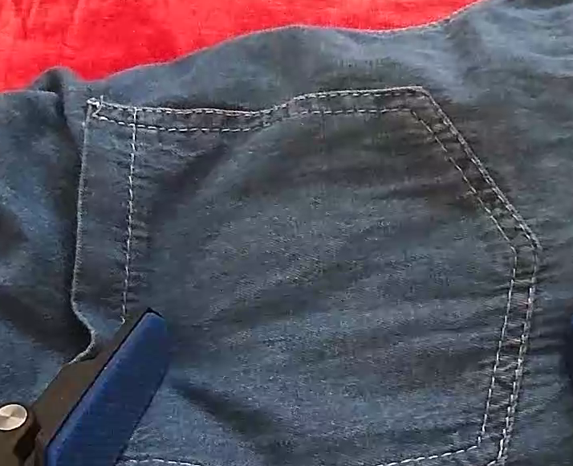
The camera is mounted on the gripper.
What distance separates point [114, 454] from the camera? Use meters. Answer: Roughly 0.087 m.
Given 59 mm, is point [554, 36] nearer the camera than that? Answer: nope
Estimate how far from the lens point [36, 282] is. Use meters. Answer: Maybe 0.109 m.
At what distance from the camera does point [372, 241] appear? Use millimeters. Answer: Roughly 116 mm.
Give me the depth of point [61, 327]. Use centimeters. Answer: 11.1 cm from the camera.
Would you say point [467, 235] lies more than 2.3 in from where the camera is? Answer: yep
